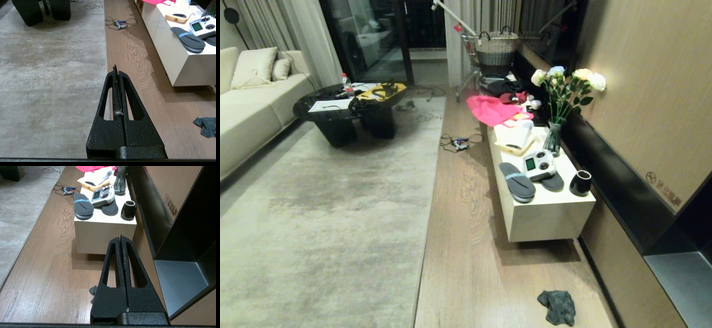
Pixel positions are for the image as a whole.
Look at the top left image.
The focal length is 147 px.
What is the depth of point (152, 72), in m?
1.316
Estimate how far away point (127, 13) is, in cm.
208.5
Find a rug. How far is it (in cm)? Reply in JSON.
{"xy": [28, 74], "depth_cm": 129.0}
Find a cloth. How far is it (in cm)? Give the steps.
Location: (209, 127)
Opposite edges: (207, 137), (209, 117)
Apparent span = sqrt((209 - 207)^2 + (137 - 117)^2) = 20 px
True span ≈ 13.1 cm
Distance = focal length * true span / apparent span = 147 * 13.1 / 20 = 96.3 cm
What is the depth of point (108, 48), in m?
1.543
